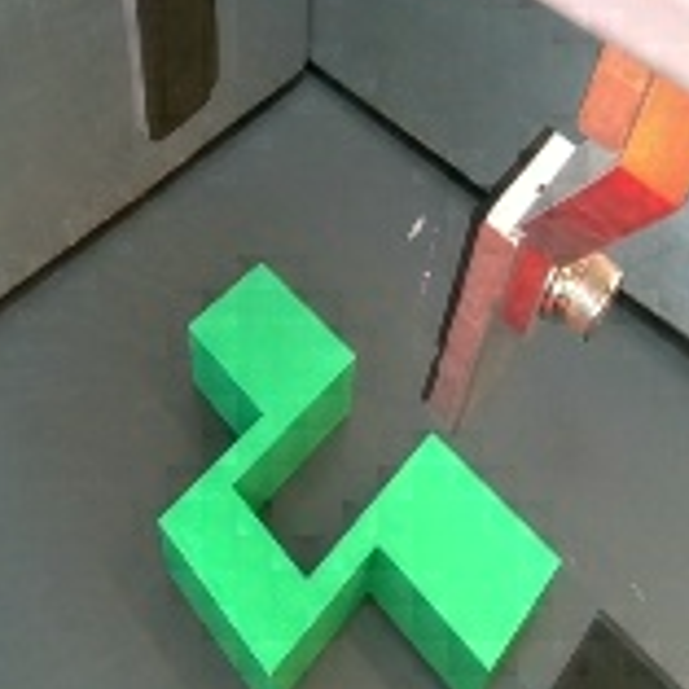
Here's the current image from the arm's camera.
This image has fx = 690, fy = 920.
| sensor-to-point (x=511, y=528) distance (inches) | 10 |
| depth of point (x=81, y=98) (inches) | 14 |
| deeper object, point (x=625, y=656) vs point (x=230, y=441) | point (x=230, y=441) |
